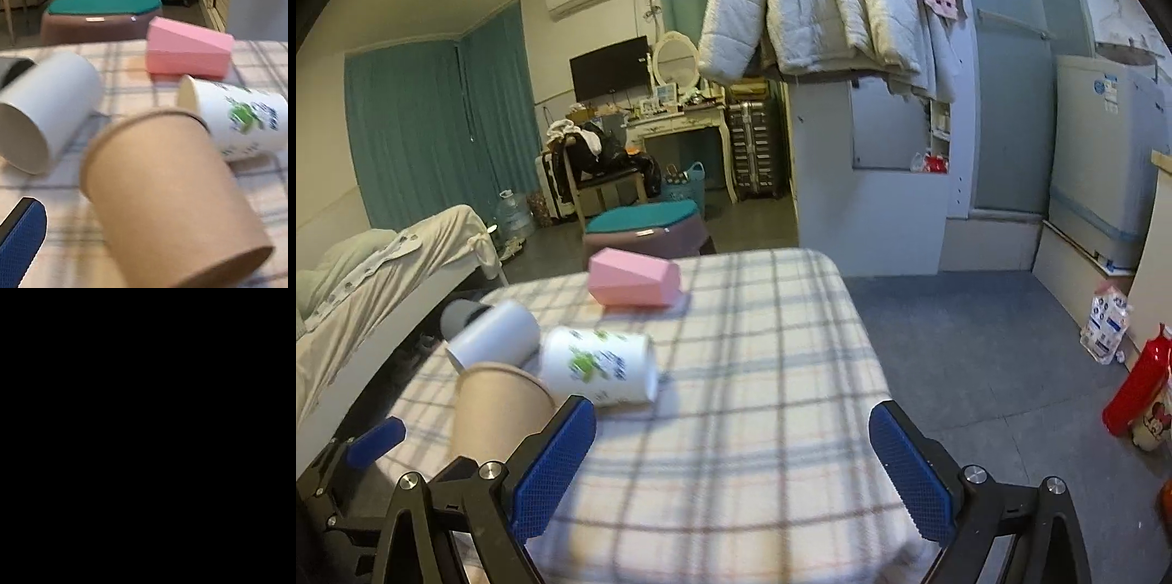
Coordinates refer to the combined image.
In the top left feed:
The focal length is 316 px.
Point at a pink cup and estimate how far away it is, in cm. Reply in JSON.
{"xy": [186, 53], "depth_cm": 34.6}
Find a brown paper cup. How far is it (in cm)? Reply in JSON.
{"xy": [176, 202], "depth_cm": 13.3}
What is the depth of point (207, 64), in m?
0.354
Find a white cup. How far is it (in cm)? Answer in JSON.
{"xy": [43, 116], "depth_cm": 21.5}
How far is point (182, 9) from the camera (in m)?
2.280
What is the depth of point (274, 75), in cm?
38.8
